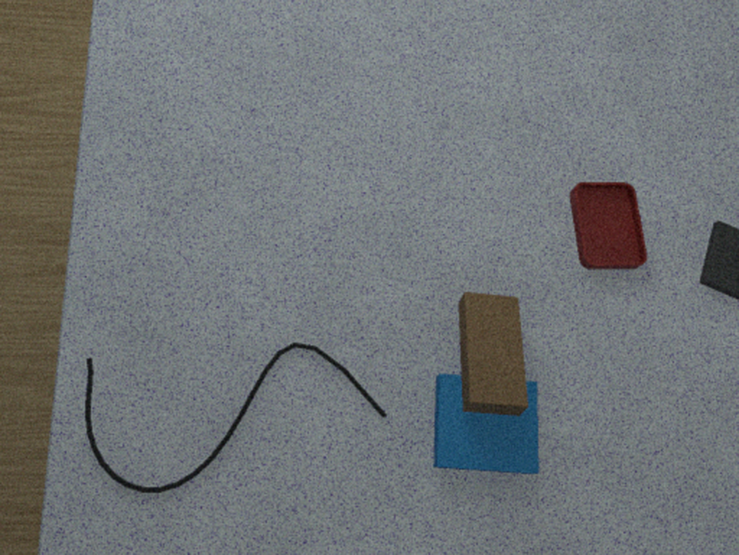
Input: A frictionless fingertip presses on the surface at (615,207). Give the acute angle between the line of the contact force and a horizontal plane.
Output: about 90 degrees
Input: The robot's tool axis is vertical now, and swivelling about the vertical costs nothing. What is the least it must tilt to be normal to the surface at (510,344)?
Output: about 12 degrees
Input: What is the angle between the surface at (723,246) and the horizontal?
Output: about 0 degrees
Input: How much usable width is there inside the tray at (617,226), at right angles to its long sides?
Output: about 51 mm
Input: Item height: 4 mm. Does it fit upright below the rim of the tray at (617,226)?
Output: yes
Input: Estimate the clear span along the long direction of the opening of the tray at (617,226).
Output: about 71 mm
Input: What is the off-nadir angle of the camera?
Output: about 20 degrees
